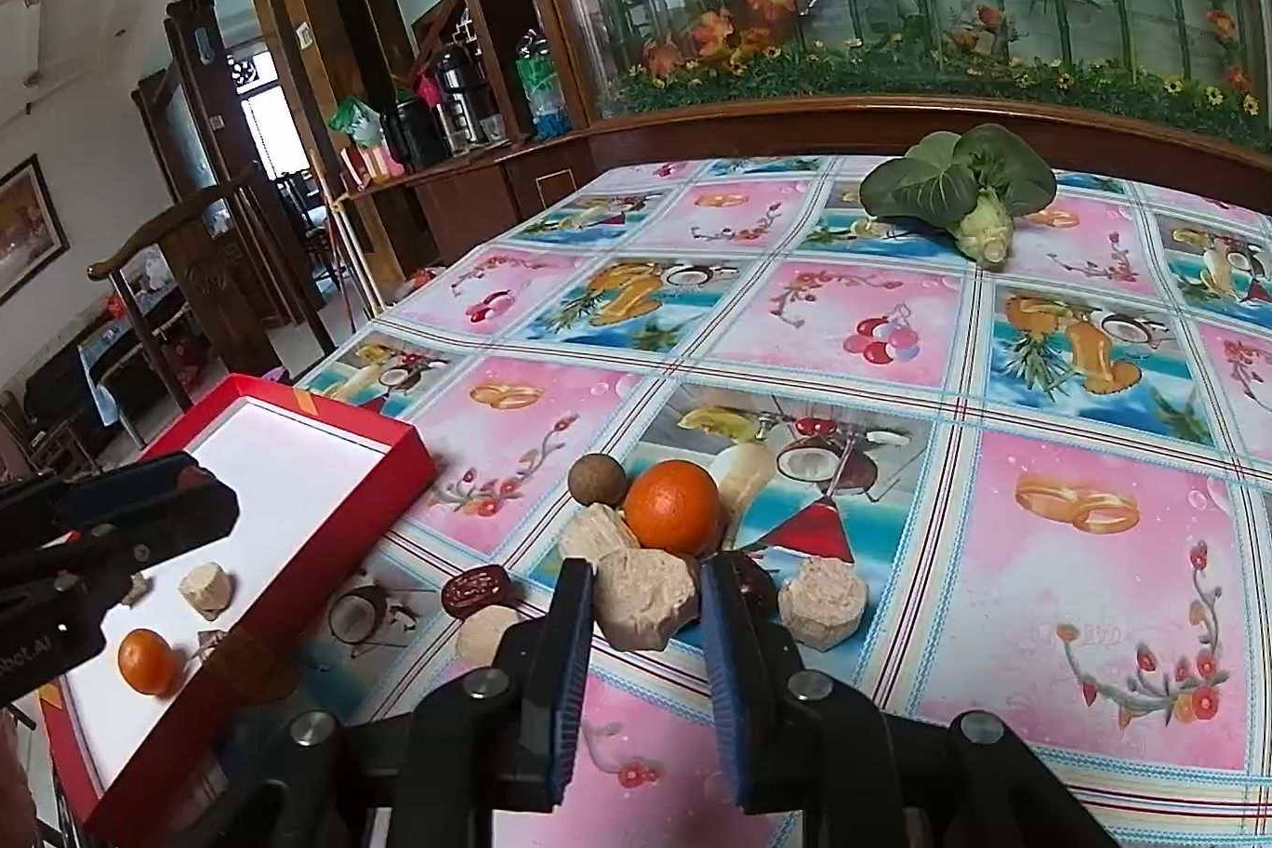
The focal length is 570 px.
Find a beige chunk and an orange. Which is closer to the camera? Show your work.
Beige chunk: at (822, 607), depth ≈ 15.3 cm
Orange: at (672, 507), depth ≈ 18.5 cm
Depths: 15.3 < 18.5
Closer: beige chunk
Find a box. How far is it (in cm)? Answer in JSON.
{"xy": [321, 472], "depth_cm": 29.1}
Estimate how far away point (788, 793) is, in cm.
6.5
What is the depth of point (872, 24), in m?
0.932
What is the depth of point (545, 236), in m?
0.526
